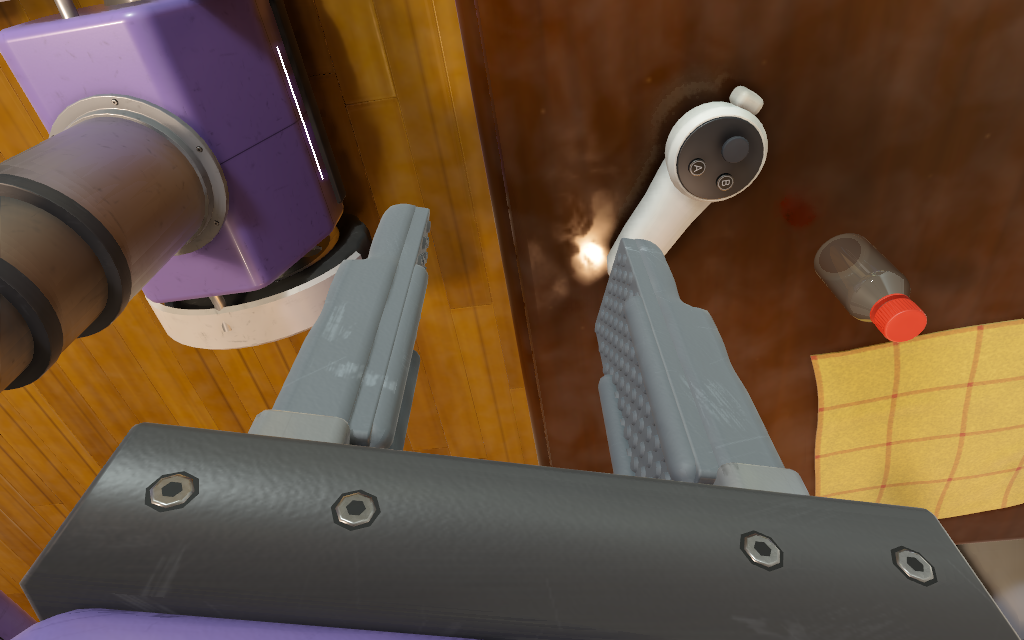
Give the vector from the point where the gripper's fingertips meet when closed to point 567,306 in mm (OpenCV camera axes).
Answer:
(40, 3, 292)

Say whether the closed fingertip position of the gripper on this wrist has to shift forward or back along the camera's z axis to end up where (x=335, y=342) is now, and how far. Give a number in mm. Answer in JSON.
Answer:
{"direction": "back", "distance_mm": 58}

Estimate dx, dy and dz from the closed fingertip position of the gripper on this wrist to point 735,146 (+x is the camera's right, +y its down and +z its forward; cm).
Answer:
(12.3, -8.4, 17.6)

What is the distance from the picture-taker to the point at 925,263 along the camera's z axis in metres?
0.42

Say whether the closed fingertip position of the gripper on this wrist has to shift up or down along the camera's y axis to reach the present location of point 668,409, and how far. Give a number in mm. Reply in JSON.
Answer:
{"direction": "down", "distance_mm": 27}

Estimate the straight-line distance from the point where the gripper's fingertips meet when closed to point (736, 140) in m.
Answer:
0.23

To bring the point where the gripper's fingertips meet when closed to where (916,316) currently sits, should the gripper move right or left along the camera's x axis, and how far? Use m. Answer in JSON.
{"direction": "right", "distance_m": 0.234}

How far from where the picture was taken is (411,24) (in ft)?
3.09

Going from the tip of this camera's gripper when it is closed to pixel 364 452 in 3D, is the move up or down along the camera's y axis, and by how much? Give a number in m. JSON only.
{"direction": "down", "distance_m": 0.027}

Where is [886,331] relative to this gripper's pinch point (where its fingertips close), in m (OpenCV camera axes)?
(0.220, 0.020, 0.198)

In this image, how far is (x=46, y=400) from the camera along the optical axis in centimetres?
140.6

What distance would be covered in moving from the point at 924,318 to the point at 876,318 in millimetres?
24

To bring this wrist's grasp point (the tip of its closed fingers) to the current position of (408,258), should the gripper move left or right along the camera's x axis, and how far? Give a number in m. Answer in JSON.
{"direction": "left", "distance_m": 0.023}

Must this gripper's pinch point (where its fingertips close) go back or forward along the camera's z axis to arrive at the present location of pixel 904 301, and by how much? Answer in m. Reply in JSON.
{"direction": "forward", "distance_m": 0.197}

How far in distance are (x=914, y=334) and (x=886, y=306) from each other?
0.02m

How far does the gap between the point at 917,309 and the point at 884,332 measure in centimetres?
2.1

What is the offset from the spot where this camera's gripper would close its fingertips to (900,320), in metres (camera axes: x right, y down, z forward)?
(0.225, 0.013, 0.194)

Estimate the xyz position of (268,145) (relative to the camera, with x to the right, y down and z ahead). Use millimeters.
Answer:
(-318, -228, 776)

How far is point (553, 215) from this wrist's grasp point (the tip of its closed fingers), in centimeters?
25.8

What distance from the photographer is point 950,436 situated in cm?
52.3
